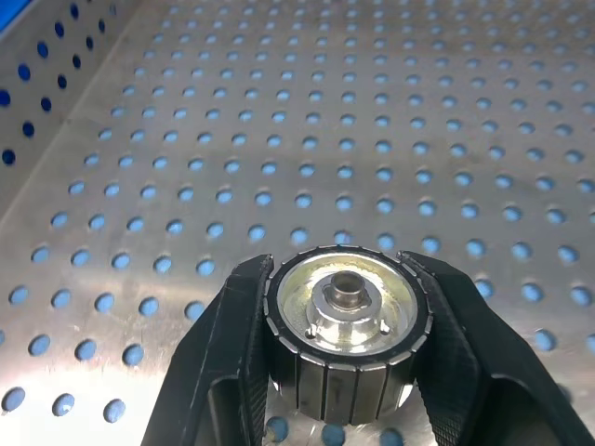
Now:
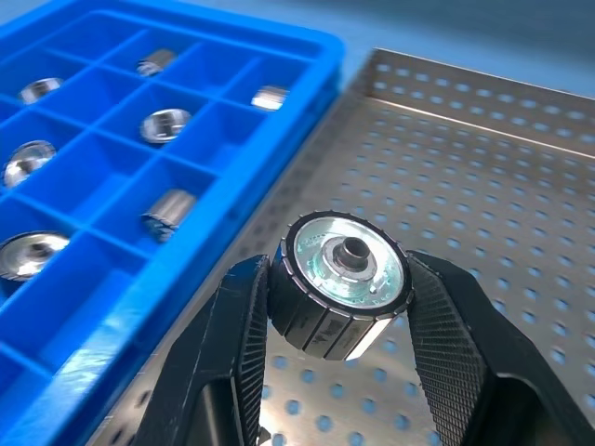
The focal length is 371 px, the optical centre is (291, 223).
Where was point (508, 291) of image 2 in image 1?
[365, 154]
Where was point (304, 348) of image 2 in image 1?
on the gripper
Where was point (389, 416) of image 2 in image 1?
hidden
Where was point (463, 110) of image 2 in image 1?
out of view
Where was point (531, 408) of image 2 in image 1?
on the gripper
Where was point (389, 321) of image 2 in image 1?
on the gripper
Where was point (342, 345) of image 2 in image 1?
on the gripper
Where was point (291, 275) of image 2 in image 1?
on the gripper
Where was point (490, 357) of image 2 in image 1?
on the gripper
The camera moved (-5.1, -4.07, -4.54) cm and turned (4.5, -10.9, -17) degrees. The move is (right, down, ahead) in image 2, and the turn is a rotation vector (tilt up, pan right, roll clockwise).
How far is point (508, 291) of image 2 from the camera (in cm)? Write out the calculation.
Same point in image 1: (365, 154)
Lens distortion: small
With the camera's turn undone = (365, 154) rotated by (-4.5, 10.9, 17) degrees = (454, 217)
Disparity in y = 217 - 291 = -74 px
Pixels from centre = 217 - 223 = -6 px
Depth = (focal length * move down - pixels from centre * move ahead) / disparity = (371 * (-4.07) - (-6) * (-4.54)) / (-74) = (-1509.97 - 27.24) / (-74) = -1537.21 / (-74) = 20.8 cm
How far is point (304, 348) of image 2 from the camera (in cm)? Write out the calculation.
Same point in image 1: it moves with the camera, so can't triangulate
Depth by eye ~ 9.3 cm
